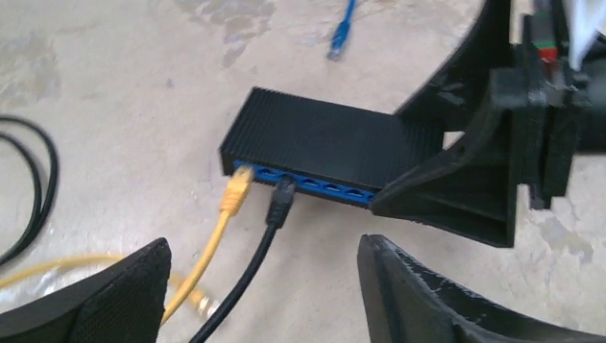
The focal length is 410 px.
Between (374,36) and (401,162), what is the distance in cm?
20.6

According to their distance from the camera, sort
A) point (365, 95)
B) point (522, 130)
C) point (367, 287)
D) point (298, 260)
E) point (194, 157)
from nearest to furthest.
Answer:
point (367, 287) < point (522, 130) < point (298, 260) < point (194, 157) < point (365, 95)

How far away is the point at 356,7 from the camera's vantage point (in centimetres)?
43.4

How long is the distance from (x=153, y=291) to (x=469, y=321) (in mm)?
87

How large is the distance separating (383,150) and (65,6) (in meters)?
0.348

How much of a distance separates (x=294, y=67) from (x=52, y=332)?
1.158ft

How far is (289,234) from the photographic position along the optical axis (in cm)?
33.1

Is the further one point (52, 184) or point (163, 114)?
point (163, 114)

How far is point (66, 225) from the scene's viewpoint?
0.316m

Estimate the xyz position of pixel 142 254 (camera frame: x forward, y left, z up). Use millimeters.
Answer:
(119, 47, -24)

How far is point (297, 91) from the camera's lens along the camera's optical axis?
1.265 feet

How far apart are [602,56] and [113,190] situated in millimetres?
328

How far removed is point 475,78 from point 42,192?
13.05 inches

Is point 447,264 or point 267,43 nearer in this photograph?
point 447,264

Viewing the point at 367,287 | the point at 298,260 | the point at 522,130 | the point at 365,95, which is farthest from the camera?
the point at 365,95

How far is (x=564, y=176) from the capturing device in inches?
7.66

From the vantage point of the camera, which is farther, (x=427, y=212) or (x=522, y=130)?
(x=427, y=212)

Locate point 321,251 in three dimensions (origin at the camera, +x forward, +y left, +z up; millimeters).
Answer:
(329, -14, -63)

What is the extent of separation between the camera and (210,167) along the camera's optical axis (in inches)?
13.67

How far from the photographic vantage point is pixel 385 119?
28.7 cm

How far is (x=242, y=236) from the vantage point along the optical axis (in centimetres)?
32.6

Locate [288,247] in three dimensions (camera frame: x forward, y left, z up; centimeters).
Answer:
(32.7, 1.2, -6.0)

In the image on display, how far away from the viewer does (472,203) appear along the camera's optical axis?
0.211 meters
